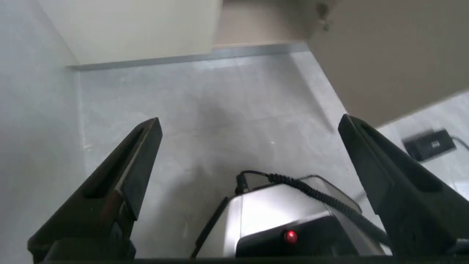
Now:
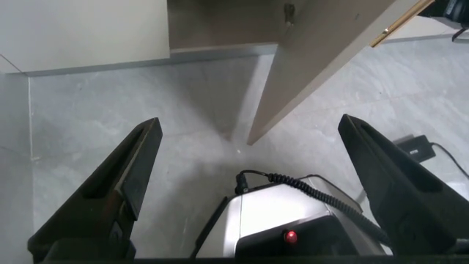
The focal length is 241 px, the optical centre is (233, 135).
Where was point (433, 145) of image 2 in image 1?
[453, 139]
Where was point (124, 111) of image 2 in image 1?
[165, 104]
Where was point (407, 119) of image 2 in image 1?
[426, 114]
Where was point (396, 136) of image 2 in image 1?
[416, 129]
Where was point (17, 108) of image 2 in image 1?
[72, 99]
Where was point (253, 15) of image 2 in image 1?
[285, 13]
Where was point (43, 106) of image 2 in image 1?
[91, 98]
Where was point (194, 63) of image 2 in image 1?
[228, 59]
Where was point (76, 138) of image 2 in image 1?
[122, 128]
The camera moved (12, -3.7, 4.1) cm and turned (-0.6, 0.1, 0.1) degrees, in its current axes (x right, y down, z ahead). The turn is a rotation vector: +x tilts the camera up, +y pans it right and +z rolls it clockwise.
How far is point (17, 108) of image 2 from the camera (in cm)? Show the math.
In image 1: (72, 99)
Lens distortion: small
Without the rotation = (72, 99) rotated by (0.6, -0.1, -0.1) degrees = (71, 97)
Shift in x = 71 - 17 = 54 px
Pixels from centre = 71 - 233 = -162 px
Depth = (focal length * move right - pixels from centre * move ahead) / shift = (241 * 12 - (-162) * 4.1) / 54 = (2892 - (-664.2)) / 54 = 3556.2 / 54 = 65.9 cm
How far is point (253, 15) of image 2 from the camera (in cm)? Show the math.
In image 1: (285, 13)
Lens distortion: small
Without the rotation = (285, 13) rotated by (0.6, -0.1, -0.1) degrees = (285, 10)
Shift in x = 285 - 253 = 32 px
Pixels from centre = 285 - 233 = 52 px
Depth = (focal length * move right - pixels from centre * move ahead) / shift = (241 * 12 - 52 * 4.1) / 32 = (2892 - 213.2) / 32 = 2678.8 / 32 = 83.7 cm
